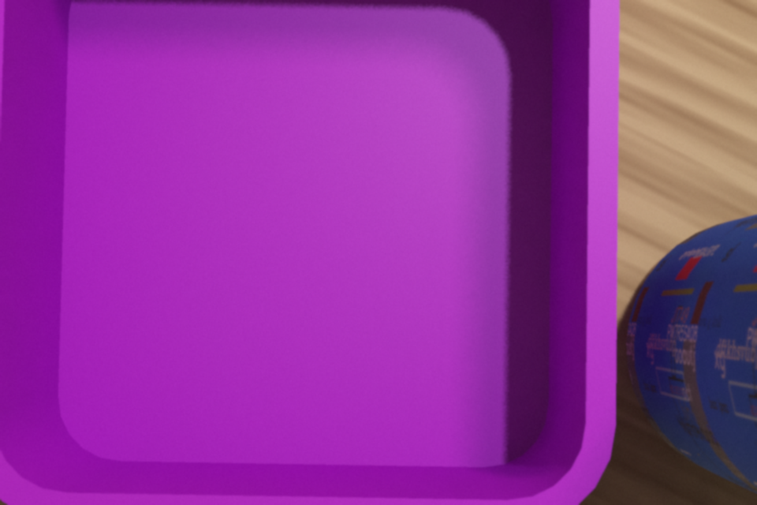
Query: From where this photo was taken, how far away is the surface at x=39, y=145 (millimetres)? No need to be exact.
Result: 318
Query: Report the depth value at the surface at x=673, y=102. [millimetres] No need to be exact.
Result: 348
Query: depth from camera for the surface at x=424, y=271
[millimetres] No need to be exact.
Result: 343
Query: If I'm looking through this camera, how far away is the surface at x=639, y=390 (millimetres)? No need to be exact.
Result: 331
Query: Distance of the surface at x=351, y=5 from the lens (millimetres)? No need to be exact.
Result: 346
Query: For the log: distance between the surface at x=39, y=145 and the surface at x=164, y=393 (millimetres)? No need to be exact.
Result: 72
